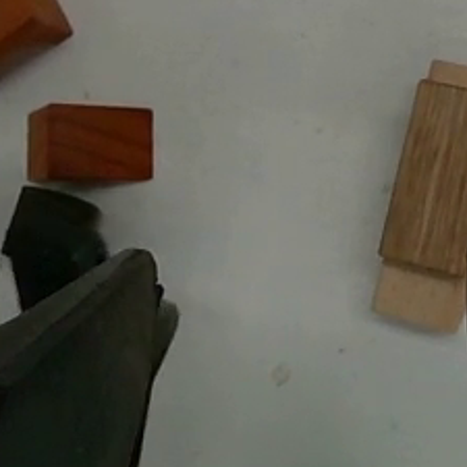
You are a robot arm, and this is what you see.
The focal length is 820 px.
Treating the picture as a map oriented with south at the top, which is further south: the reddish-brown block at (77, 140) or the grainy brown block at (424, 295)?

the reddish-brown block

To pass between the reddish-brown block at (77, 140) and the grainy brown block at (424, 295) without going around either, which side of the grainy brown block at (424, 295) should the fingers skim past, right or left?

left

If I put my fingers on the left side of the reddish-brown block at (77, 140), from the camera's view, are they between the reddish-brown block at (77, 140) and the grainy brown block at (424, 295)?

no

